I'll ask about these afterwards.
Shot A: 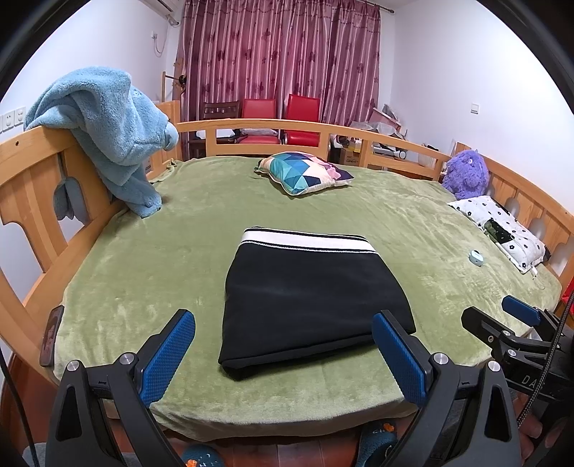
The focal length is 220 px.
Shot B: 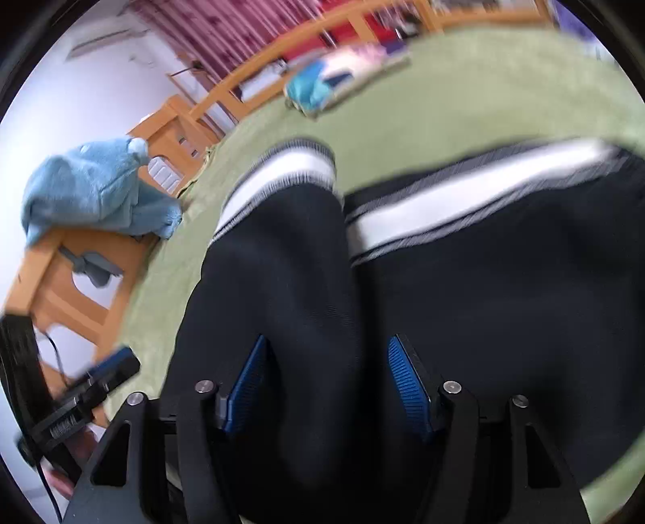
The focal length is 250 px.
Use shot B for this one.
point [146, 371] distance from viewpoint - 311 mm.
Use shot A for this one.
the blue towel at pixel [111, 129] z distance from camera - 351 mm.
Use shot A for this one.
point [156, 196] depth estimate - 673 mm.
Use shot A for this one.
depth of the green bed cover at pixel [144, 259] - 468 mm.
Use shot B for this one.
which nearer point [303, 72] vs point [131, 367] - Point [131, 367].
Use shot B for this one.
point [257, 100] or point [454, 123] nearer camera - Point [454, 123].
